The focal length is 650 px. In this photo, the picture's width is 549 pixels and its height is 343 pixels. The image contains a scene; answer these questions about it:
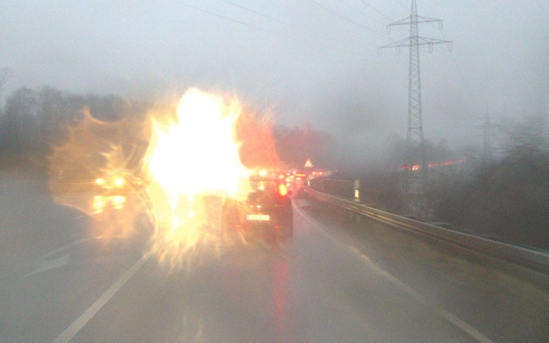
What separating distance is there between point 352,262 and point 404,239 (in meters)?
3.52

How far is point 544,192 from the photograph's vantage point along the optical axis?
1446 centimetres

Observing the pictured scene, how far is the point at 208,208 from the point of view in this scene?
44.6ft

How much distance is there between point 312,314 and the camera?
23.1 feet

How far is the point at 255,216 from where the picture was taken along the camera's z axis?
13.7 meters

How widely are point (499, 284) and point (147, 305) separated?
448 centimetres

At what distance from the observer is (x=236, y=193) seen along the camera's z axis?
13834 millimetres

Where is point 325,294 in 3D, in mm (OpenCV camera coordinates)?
(627, 1445, 7968)

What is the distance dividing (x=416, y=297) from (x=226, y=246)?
582cm

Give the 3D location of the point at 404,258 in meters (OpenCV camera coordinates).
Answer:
(2.18, 1.40, 11.02)

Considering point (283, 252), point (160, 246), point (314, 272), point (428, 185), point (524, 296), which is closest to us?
point (524, 296)

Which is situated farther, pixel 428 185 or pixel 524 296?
pixel 428 185

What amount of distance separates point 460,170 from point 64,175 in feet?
80.1

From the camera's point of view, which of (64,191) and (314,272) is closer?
(314,272)

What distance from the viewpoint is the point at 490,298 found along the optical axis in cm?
783

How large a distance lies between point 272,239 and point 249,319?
23.0 feet

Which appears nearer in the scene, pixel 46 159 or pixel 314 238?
pixel 314 238

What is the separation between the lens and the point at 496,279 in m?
8.71

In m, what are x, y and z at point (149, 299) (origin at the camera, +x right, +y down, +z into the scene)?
(-1.44, 1.40, 7.39)

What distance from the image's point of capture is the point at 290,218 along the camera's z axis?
13709 millimetres

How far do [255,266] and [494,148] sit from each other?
9613 mm

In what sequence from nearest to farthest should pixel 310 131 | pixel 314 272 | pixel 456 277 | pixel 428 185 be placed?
pixel 456 277 → pixel 314 272 → pixel 428 185 → pixel 310 131

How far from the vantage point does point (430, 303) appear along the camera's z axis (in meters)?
8.12
